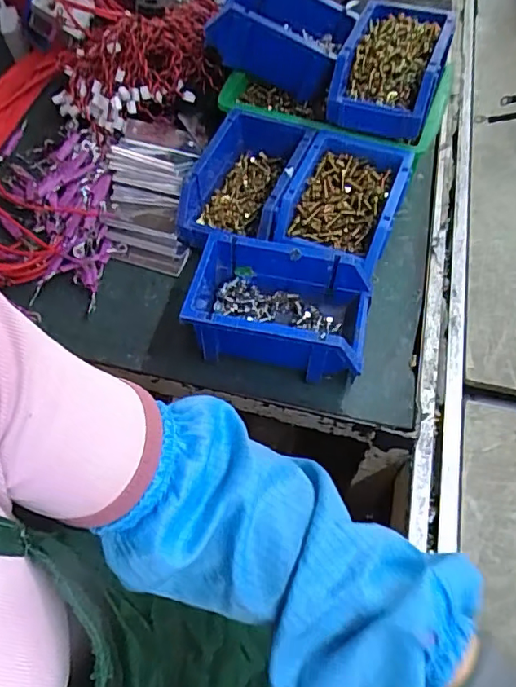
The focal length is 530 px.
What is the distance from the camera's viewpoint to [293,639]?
292 millimetres

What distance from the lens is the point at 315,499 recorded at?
0.32 metres

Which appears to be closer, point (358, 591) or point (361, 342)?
point (358, 591)

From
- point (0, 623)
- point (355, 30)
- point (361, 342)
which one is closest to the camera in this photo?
point (0, 623)

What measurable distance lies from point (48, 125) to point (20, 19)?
0.522 feet

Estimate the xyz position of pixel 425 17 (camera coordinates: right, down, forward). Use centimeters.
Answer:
(18.7, -36.6, 59.7)

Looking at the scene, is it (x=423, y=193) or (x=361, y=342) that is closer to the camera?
(x=361, y=342)

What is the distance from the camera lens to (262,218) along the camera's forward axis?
533 mm

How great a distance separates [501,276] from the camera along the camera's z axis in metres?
0.60

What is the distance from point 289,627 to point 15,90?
2.465 ft

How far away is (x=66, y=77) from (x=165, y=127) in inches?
5.58

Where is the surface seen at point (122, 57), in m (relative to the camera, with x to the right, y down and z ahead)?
(-0.157, -0.332, 0.611)

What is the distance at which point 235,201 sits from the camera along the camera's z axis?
0.59 metres

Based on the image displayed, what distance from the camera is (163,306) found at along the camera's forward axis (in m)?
0.54

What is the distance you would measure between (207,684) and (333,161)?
0.52 m

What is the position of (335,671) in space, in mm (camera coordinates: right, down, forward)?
(40, 170, 281)

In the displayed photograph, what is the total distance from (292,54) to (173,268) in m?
0.29

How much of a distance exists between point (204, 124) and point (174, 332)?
30.1 centimetres

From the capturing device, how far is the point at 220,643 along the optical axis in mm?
487

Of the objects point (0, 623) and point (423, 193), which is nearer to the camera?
point (0, 623)

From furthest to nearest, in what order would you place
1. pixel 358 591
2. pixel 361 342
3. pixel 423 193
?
1. pixel 423 193
2. pixel 361 342
3. pixel 358 591

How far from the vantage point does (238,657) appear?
48.6 centimetres

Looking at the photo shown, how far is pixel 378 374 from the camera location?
51.1 cm
